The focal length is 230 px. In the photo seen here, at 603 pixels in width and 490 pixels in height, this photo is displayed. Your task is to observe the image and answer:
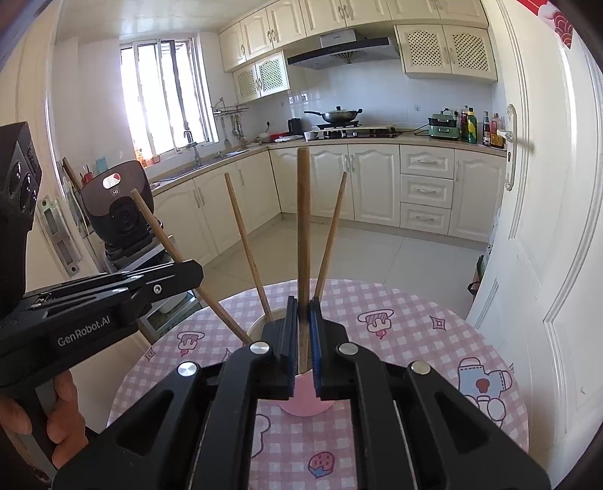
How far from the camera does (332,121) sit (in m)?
1.800

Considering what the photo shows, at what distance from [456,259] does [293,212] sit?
154.2 centimetres

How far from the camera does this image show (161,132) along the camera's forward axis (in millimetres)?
1717

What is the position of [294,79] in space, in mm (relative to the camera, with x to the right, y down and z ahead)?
(-64, -1611, 1851)

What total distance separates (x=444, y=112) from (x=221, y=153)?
2162 millimetres

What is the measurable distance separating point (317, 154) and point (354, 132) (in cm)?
36.3

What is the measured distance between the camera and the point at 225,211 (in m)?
1.790

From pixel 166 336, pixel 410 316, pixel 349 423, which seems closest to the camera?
pixel 349 423

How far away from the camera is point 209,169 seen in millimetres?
1580

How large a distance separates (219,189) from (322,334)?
1.790 m

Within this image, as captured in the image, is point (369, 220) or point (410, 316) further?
point (369, 220)

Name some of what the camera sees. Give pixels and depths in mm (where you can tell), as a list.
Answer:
- cup [305,392]: 173 mm
- white door [543,226]

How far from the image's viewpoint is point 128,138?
138.7 centimetres

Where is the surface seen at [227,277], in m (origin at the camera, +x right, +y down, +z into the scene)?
(-0.542, 0.237, 1.667)

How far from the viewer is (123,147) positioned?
1.364 meters

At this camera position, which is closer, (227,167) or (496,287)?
(496,287)

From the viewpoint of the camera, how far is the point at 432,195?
4.745 ft

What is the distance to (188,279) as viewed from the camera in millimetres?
134
